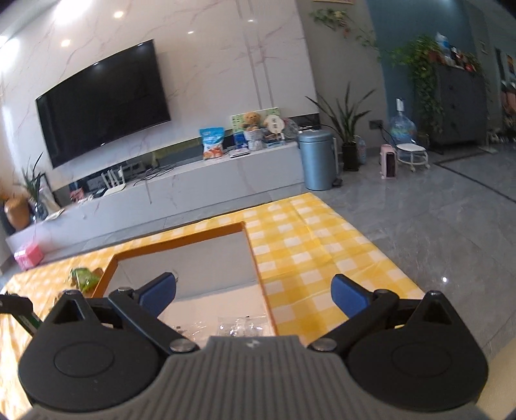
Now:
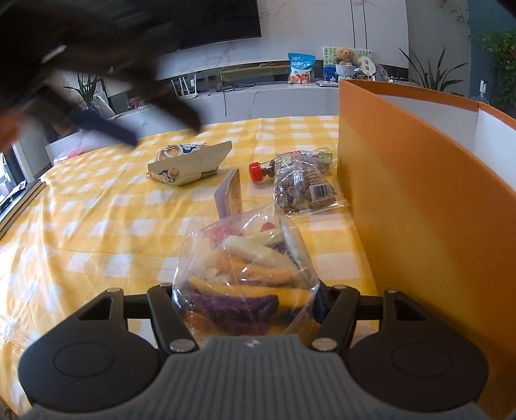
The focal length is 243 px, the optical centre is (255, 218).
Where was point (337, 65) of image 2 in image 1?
[245, 131]
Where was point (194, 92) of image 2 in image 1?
[122, 182]
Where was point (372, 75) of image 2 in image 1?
[280, 132]
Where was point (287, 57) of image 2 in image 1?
[199, 134]
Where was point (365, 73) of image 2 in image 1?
[274, 132]
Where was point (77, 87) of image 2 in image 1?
[24, 183]
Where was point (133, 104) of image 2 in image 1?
[75, 197]
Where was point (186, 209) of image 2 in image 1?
hidden
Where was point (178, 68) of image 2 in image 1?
[106, 160]
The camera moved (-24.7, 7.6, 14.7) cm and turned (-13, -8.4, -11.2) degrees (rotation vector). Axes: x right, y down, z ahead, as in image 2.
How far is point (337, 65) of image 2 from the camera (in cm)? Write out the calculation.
Match in image 1: (245, 131)
Lens distortion: too large to triangulate
Depth by eye ≈ 138.0 cm
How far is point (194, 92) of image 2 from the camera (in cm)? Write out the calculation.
Match in image 1: (122, 182)
Lens distortion: too large to triangulate
Depth by eye ≈ 158.1 cm
